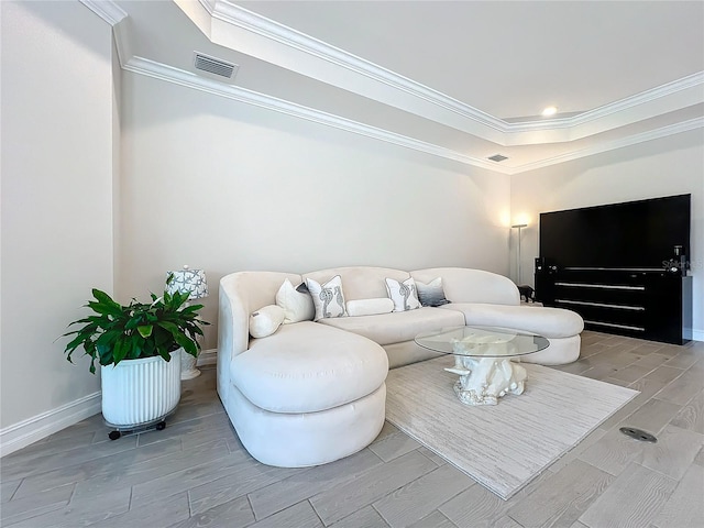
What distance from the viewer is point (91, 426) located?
6.04ft

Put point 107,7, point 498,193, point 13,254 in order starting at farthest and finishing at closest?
point 498,193, point 107,7, point 13,254

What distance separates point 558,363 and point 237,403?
2827mm

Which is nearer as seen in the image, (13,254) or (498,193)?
(13,254)

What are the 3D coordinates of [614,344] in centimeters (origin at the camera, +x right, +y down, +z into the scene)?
(306, 94, 356)

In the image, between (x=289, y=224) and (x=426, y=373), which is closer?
(x=426, y=373)

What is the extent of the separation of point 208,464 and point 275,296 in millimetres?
1415

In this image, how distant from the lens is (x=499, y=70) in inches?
120

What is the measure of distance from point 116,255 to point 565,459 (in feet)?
10.2

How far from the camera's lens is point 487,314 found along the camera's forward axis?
10.6ft

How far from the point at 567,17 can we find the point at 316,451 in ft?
11.5

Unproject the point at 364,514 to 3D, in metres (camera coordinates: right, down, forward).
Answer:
(0.05, 0.99, 1.21)

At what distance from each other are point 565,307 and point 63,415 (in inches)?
221

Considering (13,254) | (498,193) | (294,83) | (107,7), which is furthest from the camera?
(498,193)

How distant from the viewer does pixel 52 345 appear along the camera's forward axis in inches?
69.7

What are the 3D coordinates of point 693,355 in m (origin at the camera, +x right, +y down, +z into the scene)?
(3.52, 0.95, 3.14)

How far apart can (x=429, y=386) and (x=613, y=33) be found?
10.8 feet

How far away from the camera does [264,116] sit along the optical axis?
125 inches

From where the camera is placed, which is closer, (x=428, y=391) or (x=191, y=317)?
(x=191, y=317)

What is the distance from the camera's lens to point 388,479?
1.41 meters

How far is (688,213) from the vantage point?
355 centimetres

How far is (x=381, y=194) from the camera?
4.07 metres

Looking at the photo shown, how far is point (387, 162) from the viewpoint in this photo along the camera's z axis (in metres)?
4.12
